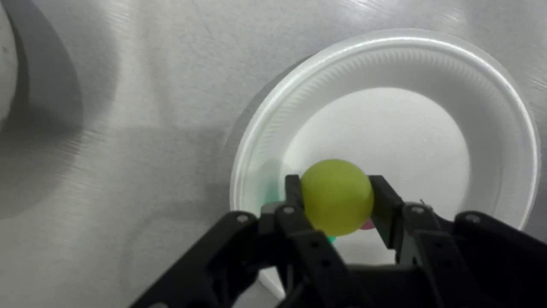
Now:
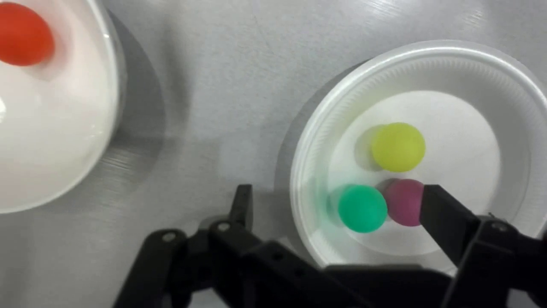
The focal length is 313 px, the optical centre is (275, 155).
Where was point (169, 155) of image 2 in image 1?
[90, 156]
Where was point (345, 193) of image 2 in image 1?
hidden
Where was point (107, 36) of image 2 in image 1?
out of view
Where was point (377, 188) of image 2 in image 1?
hidden
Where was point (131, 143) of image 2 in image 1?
[43, 141]
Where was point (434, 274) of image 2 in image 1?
on the gripper
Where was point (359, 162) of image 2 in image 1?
hidden
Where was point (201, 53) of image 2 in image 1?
[125, 35]
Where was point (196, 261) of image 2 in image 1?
on the gripper
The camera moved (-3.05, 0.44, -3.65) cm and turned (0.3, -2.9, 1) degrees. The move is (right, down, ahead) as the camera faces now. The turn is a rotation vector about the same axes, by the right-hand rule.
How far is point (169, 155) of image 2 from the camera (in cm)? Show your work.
In image 1: (90, 156)
Lens distortion: small
With the camera's turn undone = (90, 156) rotated by (-0.3, 2.9, -1) degrees = (111, 161)
Parallax in x = 111 - 169 = -58 px
Pixels from centre = 111 - 275 = -164 px
Depth = (focal length × move right - pixels from centre × move ahead) / parallax = (313 × (-3.05) - (-164) × (-3.65)) / (-58) = (-954.65 - 598.6) / (-58) = -1553.25 / (-58) = 26.8 cm
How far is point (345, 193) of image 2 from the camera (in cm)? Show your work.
In image 1: hidden, so can't triangulate
Depth ≈ 26.1 cm
